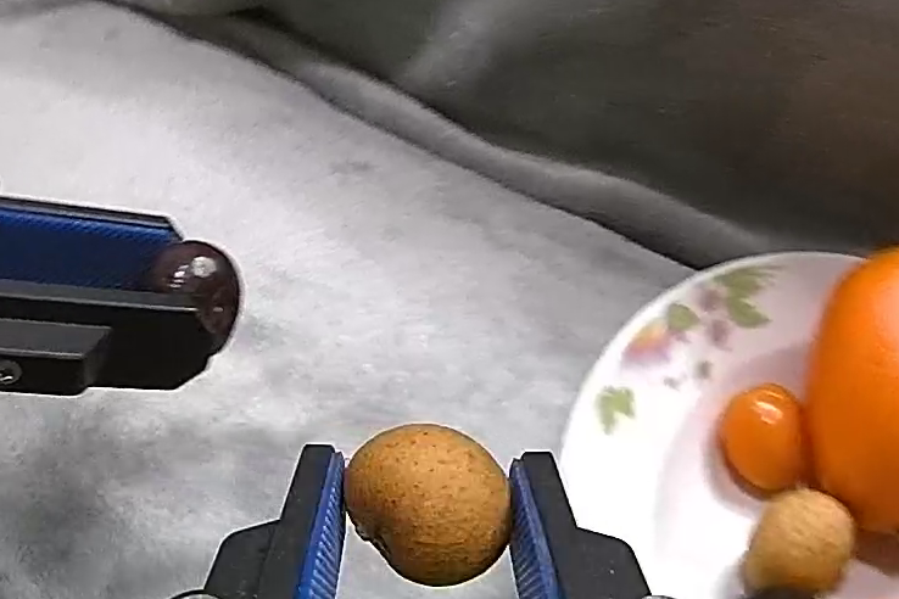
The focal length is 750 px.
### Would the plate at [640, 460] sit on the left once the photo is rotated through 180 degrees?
yes

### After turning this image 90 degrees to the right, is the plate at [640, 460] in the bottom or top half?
bottom

